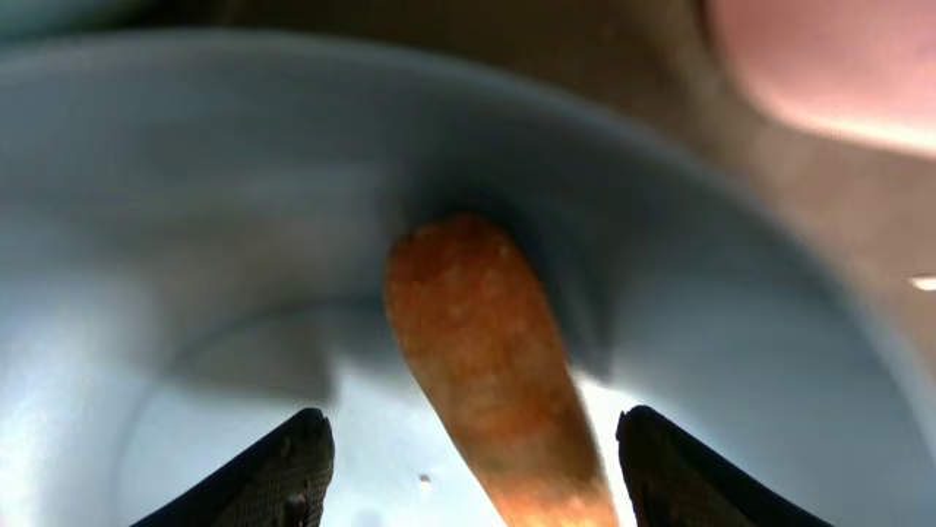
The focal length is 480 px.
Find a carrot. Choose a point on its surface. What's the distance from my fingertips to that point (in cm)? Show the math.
Where the fingertips would meet: pixel (466, 432), depth ≈ 9.5 cm
Carrot: pixel (473, 322), depth ≈ 7.3 cm
Forward = object depth - fingertip depth = 7.3 - 9.5 = -2.2 cm
Right of the fingertips ≈ 0.1 cm
Down from the fingertips ≈ -2.5 cm
Straight-line distance = √(forward² + right² + down²) = √((-2.2)² + 0.1² + (-2.5)²) = 3.3 cm
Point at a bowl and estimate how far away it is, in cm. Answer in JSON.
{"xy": [228, 160], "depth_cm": 8.8}
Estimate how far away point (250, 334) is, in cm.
10.0
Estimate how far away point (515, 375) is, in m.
0.075
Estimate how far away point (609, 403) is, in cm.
11.0
